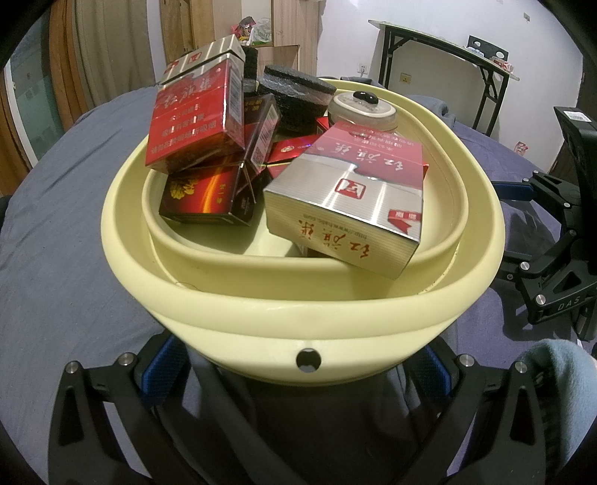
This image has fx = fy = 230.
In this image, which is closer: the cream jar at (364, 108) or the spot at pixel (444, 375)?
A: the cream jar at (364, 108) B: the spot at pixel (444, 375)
B
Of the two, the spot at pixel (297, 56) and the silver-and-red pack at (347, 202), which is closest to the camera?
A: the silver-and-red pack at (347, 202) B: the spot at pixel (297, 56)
A
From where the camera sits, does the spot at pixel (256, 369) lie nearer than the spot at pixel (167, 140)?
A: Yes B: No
A
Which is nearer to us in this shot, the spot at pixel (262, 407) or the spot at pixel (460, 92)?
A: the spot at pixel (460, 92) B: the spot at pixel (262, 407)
B
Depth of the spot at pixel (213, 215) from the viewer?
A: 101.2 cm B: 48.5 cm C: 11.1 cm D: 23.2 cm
C
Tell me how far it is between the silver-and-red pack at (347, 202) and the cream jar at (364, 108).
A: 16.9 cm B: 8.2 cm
B
